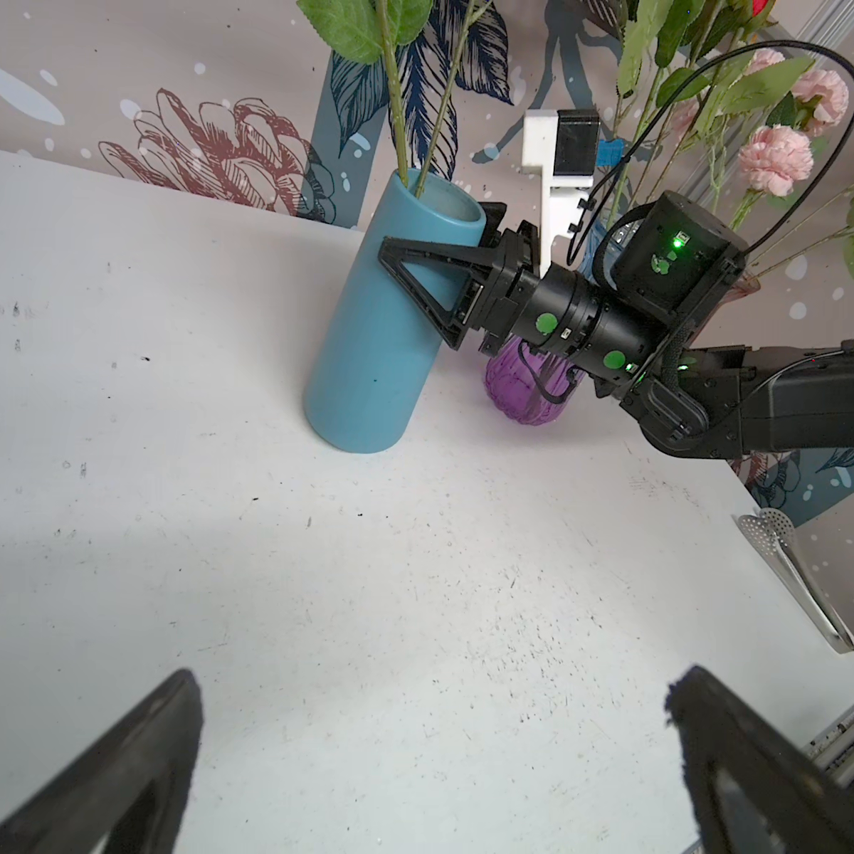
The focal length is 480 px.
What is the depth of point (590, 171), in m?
0.295
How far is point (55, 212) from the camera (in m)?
0.462
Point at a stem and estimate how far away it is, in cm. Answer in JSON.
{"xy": [389, 48], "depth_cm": 28.0}
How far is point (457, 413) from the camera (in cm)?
54.3
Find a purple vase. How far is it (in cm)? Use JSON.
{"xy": [512, 389], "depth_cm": 55.7}
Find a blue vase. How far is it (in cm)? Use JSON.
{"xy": [379, 348], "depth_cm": 37.1}
